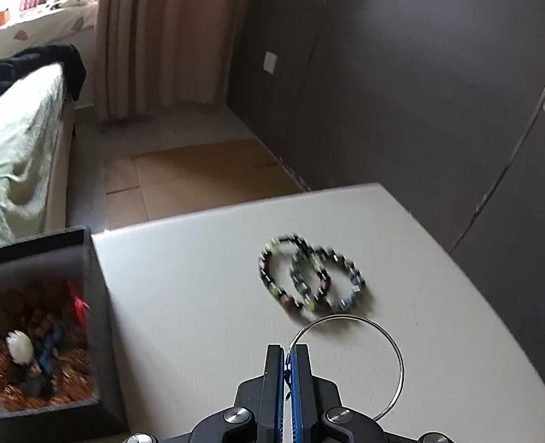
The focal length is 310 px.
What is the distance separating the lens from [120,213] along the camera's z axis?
91.9cm

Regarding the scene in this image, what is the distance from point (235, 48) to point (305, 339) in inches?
63.76

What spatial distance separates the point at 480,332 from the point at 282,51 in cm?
119.7

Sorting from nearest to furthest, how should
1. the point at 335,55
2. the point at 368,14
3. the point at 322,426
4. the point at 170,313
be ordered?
the point at 322,426 < the point at 170,313 < the point at 368,14 < the point at 335,55

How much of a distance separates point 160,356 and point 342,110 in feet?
2.948

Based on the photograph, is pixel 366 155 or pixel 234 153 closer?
pixel 366 155

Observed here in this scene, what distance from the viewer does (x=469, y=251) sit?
601 millimetres

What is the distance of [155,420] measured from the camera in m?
0.146

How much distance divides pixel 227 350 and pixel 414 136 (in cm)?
69.9

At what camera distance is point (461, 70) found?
536mm

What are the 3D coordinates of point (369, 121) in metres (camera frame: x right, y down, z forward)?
(0.266, -0.291, 0.822)

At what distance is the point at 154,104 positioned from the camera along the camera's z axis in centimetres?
143.1

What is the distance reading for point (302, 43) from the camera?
100.8cm

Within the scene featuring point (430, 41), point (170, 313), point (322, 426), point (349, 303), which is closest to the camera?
point (322, 426)

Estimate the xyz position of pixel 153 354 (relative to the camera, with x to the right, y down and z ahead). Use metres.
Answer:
(-0.079, 0.083, 0.178)

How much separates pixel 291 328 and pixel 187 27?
1.498m

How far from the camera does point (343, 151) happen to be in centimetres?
94.2

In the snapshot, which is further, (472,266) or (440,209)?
(440,209)

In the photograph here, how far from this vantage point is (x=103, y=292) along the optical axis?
18.9cm

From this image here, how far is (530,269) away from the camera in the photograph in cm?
46.4

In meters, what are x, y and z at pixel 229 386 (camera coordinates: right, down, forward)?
(-0.028, 0.101, 0.172)

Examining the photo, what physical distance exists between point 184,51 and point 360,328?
1.516 meters
